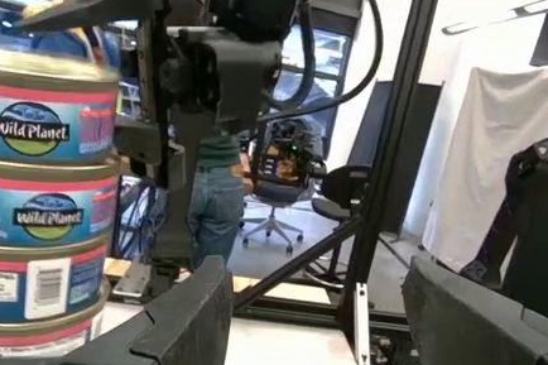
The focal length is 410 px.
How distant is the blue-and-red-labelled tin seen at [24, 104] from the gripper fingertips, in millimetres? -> 150
